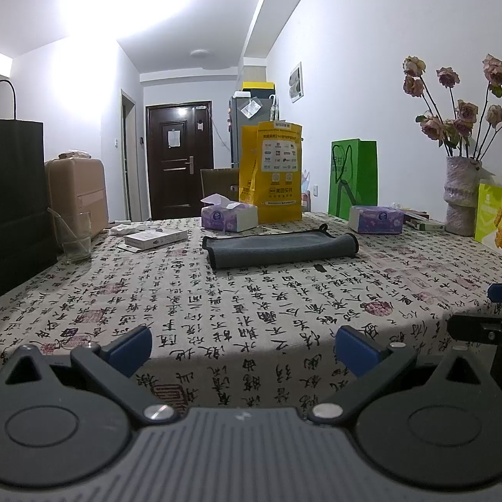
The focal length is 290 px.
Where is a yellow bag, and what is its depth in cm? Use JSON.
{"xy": [270, 163], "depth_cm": 79.5}
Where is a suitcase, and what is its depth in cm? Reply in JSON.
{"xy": [75, 182], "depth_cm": 58.6}
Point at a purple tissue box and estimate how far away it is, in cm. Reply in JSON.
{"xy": [365, 218], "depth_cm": 69.7}
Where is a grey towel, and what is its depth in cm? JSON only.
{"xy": [311, 245], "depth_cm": 52.7}
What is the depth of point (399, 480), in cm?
3.6
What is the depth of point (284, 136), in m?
0.780
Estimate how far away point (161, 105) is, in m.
4.412
